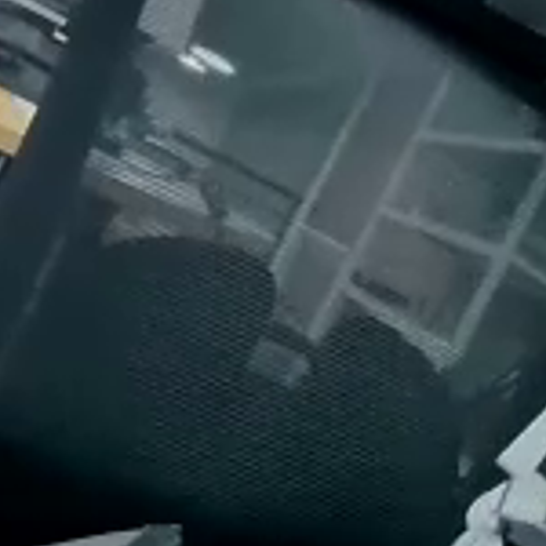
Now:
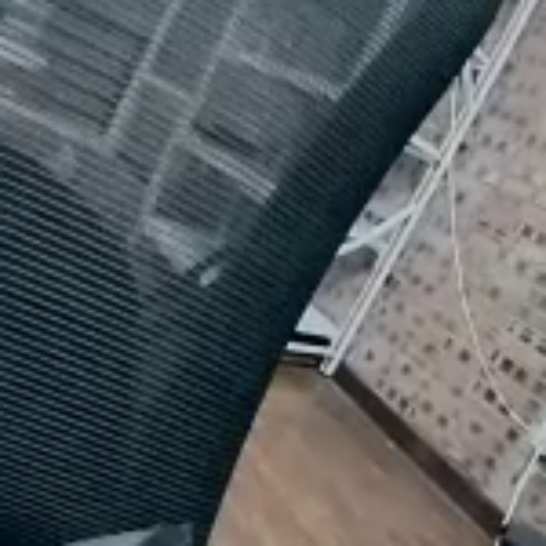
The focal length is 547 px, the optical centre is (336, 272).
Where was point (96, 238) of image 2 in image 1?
[440, 381]
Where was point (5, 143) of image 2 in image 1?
[393, 322]
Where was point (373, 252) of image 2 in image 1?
hidden
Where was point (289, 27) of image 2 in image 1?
out of view
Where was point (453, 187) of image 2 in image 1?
out of view
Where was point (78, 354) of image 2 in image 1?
[424, 453]
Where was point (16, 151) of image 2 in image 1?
[398, 326]
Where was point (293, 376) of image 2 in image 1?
hidden
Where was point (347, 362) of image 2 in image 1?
hidden
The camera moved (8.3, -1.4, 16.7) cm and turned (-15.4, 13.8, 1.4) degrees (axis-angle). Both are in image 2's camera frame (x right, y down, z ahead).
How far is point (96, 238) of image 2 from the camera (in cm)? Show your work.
Same point in image 1: (440, 381)
Lens distortion: too large to triangulate
Estimated depth: about 22.4 cm
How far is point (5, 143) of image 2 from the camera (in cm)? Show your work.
Same point in image 1: (393, 322)
Lens distortion: too large to triangulate
Estimated depth: about 20.2 cm
